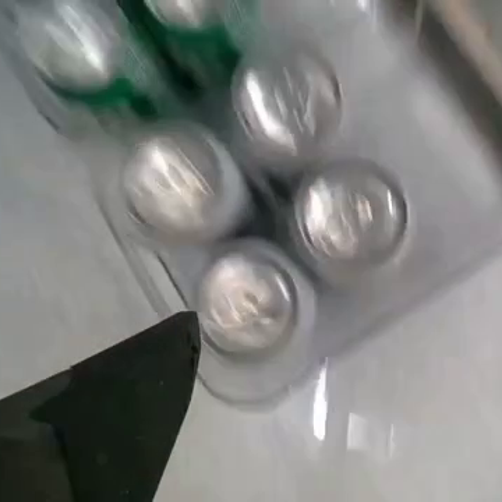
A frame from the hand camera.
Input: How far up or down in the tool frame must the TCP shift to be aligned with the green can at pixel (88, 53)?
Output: You'd move 7.1 cm up.
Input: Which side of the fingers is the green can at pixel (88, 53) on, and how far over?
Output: 13.3 cm to the left or so.
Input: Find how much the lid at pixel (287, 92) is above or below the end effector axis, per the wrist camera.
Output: Roughly 5.1 cm up.
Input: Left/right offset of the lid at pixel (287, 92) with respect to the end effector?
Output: Roughly 2.6 cm to the left.
